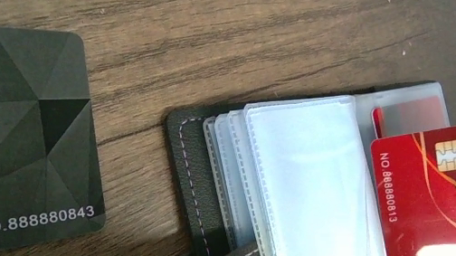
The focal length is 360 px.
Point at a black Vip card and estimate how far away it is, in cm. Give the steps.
Pixel: (8, 170)
Edges: (9, 29), (9, 248)
Size in the image = 248 - 29 = 219 px
Actual size ≈ 5.4 cm
Distance = focal length * actual size / size in the image = 360 * 5.4 / 219 = 8.9 cm
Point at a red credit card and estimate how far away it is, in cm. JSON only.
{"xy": [434, 175], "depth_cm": 13.0}
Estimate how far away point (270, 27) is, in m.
0.13
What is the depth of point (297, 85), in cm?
13.7
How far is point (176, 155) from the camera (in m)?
0.10
